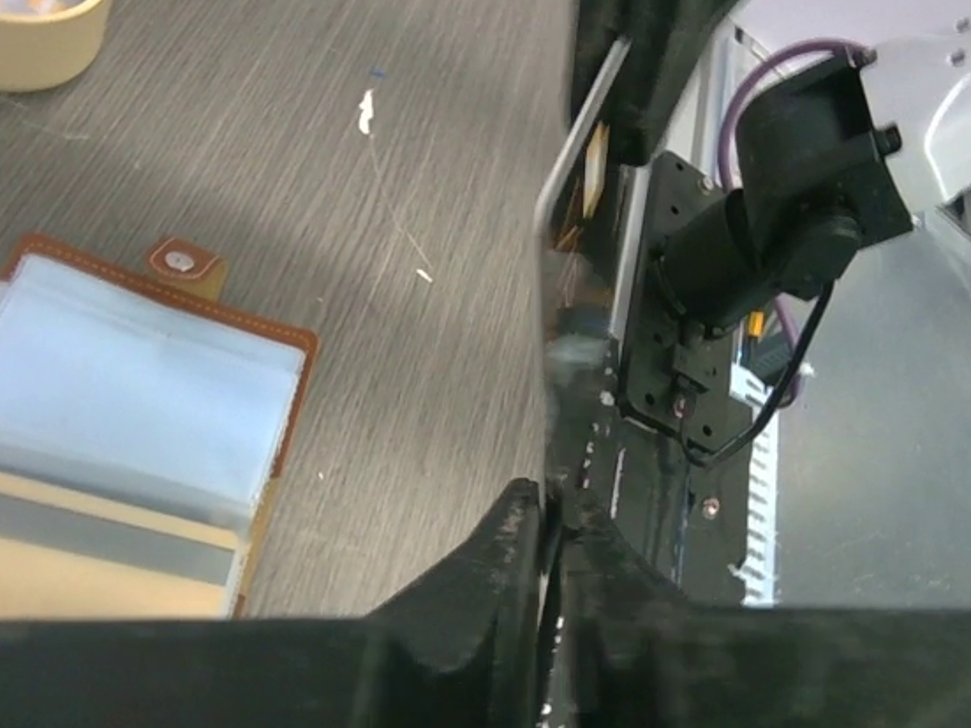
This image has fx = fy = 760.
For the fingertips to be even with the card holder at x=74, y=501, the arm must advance 0.043 m.
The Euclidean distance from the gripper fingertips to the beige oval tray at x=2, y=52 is 0.251 m.
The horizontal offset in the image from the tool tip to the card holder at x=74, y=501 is 0.146 m to the left.
